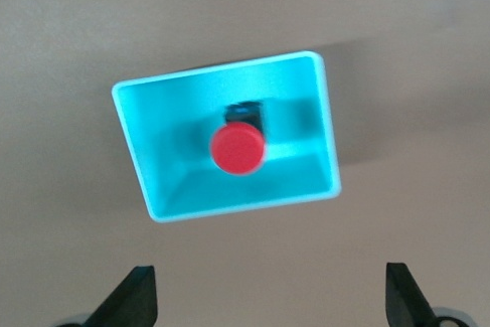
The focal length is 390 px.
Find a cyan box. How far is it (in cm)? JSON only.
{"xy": [174, 107], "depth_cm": 33.4}
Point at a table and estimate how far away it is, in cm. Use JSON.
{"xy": [269, 278], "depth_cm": 38.8}
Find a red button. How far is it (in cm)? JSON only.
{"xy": [237, 150], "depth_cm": 26.8}
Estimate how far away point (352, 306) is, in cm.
39.8
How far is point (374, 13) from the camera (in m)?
0.316
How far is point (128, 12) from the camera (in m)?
0.313
